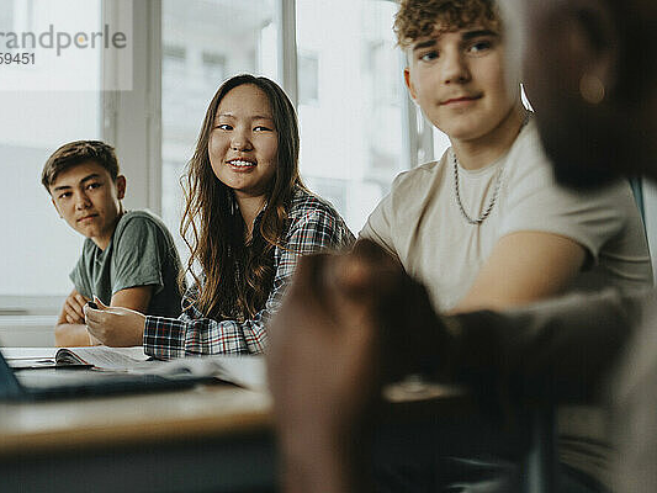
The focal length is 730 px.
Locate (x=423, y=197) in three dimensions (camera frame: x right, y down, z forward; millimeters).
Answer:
(136, -70, 1050)

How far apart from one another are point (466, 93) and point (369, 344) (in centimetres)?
76

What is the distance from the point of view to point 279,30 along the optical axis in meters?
3.44

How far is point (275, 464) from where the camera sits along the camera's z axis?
0.95 ft

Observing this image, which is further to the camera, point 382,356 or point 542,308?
point 542,308

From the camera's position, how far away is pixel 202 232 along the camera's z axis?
58.7 inches

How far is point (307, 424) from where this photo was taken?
0.25 m

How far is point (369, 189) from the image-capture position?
361 centimetres

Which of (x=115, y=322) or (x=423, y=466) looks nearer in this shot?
(x=423, y=466)

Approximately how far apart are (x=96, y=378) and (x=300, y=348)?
1.37 ft

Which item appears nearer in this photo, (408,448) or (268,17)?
(408,448)

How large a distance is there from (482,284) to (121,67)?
2.75 meters

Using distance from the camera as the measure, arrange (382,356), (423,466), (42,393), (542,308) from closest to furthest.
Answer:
1. (382,356)
2. (542,308)
3. (42,393)
4. (423,466)

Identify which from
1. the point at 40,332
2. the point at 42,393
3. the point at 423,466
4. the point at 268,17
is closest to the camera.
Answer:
the point at 42,393

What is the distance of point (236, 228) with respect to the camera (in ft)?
5.02

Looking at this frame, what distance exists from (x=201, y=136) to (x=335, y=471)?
1.40 meters

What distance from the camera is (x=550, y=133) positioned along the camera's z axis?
254mm

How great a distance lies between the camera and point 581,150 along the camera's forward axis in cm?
25

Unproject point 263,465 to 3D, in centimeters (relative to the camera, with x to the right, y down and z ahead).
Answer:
(-4, 15, 50)

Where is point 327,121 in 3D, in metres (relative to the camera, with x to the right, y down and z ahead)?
(-0.01, -0.60, 3.49)

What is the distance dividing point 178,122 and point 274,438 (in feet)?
9.99

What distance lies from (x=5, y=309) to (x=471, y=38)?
7.97 feet

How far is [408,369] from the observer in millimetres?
287
